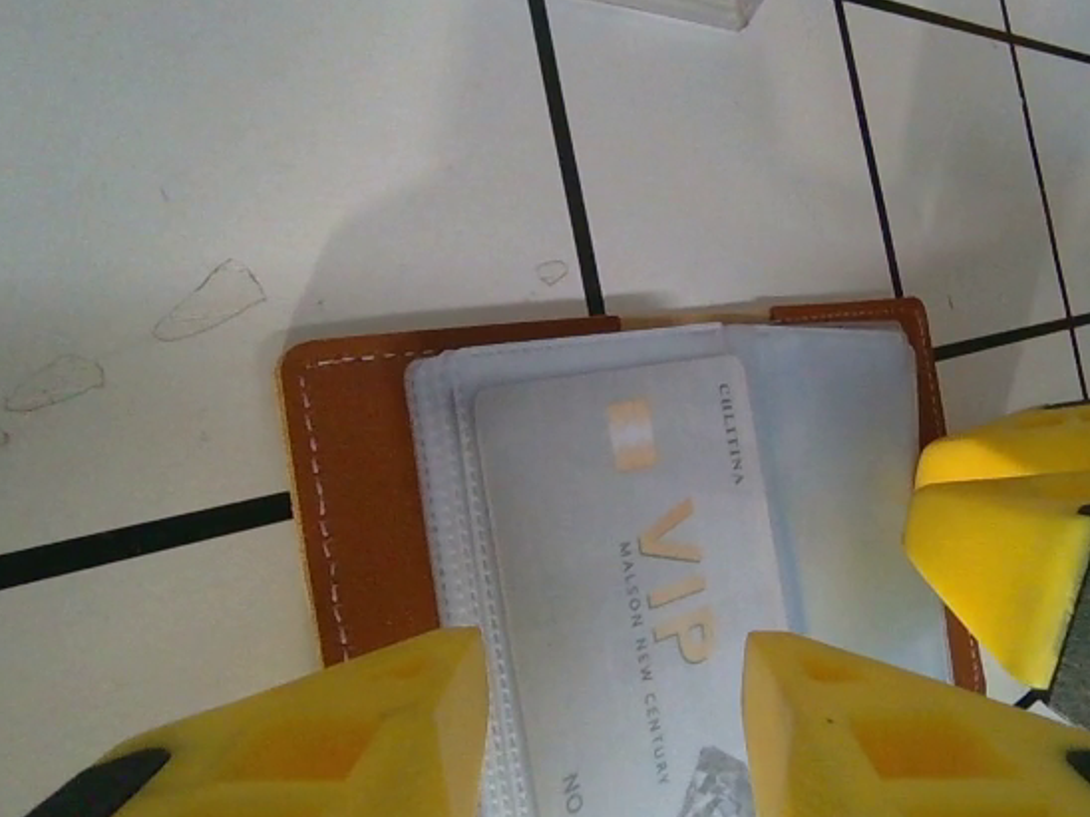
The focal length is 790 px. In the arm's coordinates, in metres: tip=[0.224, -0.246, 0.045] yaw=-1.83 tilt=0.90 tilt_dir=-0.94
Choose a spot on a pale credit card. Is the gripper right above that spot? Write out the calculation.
Pale credit card: at (635, 567)
Spot straight below the gripper: (497, 644)
Offset right in the picture ≈ 0.022 m
Offset up in the picture ≈ 0.011 m
Picture right, in the arm's axes = (cos(yaw), sin(yaw)) = (cos(-1.83), sin(-1.83)) = (-0.256, -0.967)
Picture up, in the arm's axes = (-sin(yaw), cos(yaw)) = (0.967, -0.256)
Move = offset right · picture right + offset up · picture up = 0.022 · (-0.256, -0.967) + 0.011 · (0.967, -0.256) = (0.005, -0.024) m
Target = tip + move = (0.224, -0.246) + (0.005, -0.024) = (0.229, -0.270) m
Length of the move = √(0.005² + (-0.024)²) = 0.025 m
Lined up (within 0.02 m)? 0.025 ≥ 0.02, so no
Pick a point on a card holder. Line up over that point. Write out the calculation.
Card holder: at (359, 495)
Spot straight below the gripper: (497, 644)
Offset right in the picture ≈ -0.020 m
Offset up in the picture ≈ 0.022 m
Picture right, in the arm's axes = (cos(yaw), sin(yaw)) = (cos(-1.83), sin(-1.83)) = (-0.256, -0.967)
Picture up, in the arm's axes = (-sin(yaw), cos(yaw)) = (0.967, -0.256)
Move = offset right · picture right + offset up · picture up = -0.020 · (-0.256, -0.967) + 0.022 · (0.967, -0.256) = (0.026, 0.014) m
Target = tip + move = (0.224, -0.246) + (0.026, 0.014) = (0.250, -0.232) m
Length of the move = √(0.026² + 0.014²) = 0.030 m
Lined up before the move (within 0.02 m)? 0.030 ≥ 0.02, so no
